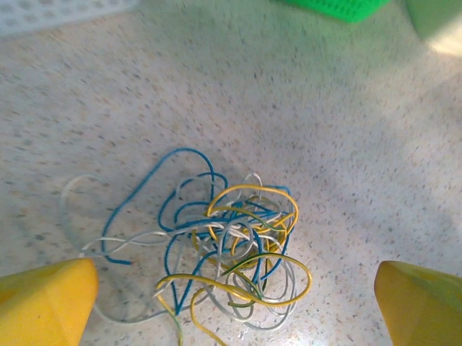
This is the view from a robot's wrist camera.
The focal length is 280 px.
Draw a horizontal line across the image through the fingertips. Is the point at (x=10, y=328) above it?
Nope.
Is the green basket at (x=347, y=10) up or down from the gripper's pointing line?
up
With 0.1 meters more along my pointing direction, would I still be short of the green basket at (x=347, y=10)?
Yep.
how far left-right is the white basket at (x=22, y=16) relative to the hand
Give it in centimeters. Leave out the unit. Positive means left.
12.8
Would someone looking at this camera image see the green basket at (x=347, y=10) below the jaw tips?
Nope.
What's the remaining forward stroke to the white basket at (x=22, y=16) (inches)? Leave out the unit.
4.7
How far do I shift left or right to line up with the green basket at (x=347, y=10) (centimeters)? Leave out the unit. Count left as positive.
-11.2
